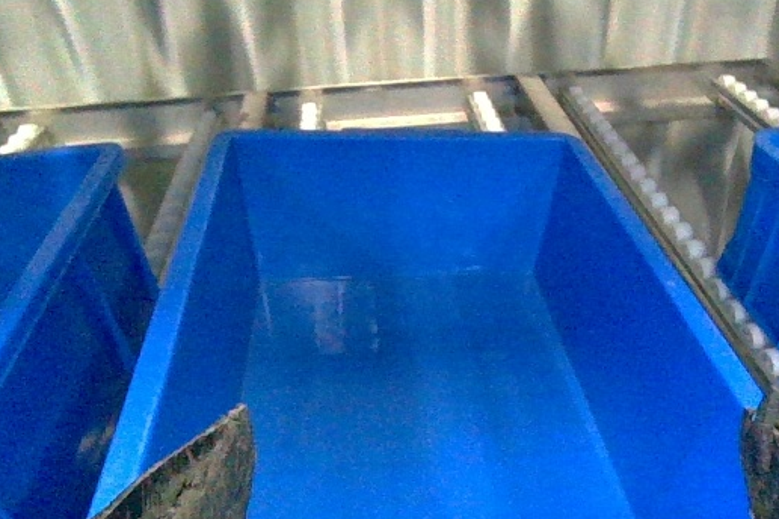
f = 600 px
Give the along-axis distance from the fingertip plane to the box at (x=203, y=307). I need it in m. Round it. Roughly 0.29 metres.
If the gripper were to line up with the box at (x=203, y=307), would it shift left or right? Left.
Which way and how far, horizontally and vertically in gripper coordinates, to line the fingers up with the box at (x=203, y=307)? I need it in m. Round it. Left 0.18 metres, down 0.15 metres.
